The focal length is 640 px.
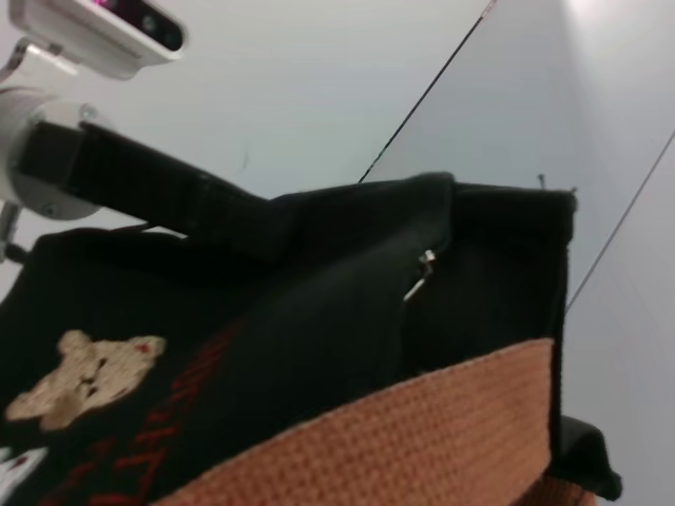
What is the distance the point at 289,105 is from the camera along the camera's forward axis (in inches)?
33.65

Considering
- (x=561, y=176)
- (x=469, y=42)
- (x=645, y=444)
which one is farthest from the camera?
(x=469, y=42)

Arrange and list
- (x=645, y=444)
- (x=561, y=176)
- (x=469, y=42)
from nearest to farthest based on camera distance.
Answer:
(x=645, y=444) → (x=561, y=176) → (x=469, y=42)

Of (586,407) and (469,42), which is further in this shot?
(469,42)

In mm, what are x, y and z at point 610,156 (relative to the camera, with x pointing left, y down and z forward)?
(-305, -112, 738)

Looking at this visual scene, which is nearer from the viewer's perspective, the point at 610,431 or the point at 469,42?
the point at 610,431

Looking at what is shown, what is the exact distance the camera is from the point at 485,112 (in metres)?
0.895

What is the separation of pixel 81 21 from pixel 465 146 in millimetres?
685

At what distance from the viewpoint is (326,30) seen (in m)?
0.857

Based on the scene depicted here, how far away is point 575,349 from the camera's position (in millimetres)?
691

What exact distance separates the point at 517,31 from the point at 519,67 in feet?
0.194

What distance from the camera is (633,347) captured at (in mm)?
648

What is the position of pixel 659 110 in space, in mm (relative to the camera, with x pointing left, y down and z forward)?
(-346, -158, 706)

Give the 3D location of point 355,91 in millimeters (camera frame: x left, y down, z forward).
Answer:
(-17, -231, 903)

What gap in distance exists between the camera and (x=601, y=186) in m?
0.733

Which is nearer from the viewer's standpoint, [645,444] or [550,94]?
[645,444]

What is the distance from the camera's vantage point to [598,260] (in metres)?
0.708

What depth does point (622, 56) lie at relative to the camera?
76.8 cm

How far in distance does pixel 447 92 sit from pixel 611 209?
12.98 inches

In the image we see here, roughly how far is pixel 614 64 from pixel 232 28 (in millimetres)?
464

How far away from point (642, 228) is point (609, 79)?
20.3cm

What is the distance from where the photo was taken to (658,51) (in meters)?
0.732

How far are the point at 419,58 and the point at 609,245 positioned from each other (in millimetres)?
408
